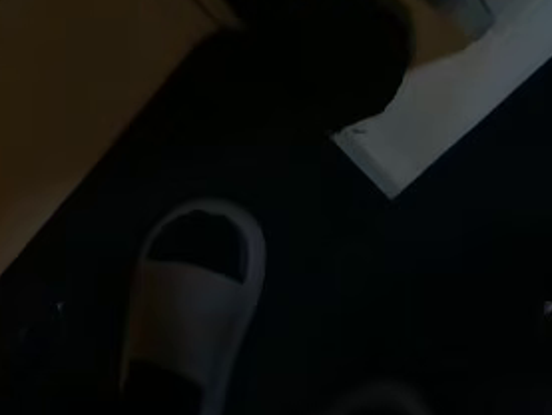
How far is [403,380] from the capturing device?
0.612 m

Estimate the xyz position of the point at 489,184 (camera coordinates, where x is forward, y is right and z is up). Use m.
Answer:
(0.594, 0.155, 0.016)

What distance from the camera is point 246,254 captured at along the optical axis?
643 mm

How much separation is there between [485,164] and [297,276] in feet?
0.540

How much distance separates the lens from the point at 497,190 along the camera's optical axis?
592mm

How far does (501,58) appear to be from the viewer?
58.8cm

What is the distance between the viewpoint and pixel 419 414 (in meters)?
0.605

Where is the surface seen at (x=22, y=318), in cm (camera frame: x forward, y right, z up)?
(71.8, -22.5, -9.9)

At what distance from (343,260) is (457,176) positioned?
10.6cm

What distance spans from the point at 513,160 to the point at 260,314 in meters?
0.225

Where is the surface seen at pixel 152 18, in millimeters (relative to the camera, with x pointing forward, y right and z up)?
(663, -100, 152)

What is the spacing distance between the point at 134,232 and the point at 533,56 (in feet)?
1.114

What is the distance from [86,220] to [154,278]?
0.090m

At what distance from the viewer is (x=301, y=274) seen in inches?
24.97

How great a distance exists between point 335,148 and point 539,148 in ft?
0.484

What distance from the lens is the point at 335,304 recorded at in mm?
627

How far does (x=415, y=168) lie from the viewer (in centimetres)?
60.8

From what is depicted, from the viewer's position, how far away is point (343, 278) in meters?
0.625
